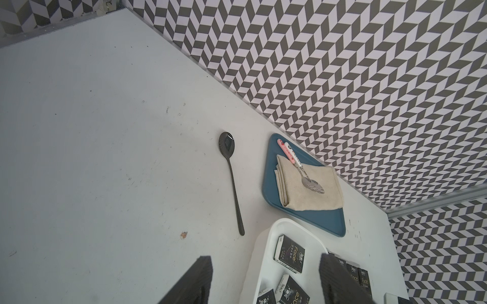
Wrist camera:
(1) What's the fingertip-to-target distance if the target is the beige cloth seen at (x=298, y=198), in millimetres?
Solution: 366 millimeters.
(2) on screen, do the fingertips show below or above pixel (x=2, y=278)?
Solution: Above.
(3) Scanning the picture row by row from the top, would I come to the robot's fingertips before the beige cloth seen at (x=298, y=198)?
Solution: No.
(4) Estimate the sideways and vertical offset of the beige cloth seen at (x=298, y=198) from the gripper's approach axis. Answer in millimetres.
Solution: 113 millimeters right and 196 millimeters down.
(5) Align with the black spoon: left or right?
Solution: Left.
